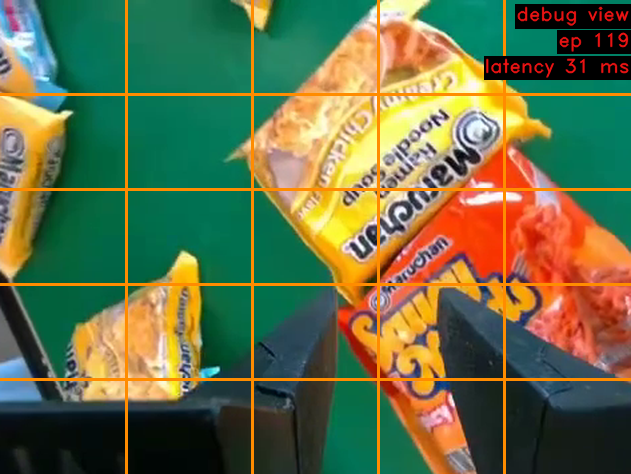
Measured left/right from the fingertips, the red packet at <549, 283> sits 8 centimeters right.
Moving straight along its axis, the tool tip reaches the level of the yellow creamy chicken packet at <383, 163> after 13 centimeters.
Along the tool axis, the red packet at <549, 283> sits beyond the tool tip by 8 centimeters.
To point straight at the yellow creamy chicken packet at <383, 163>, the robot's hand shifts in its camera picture up.
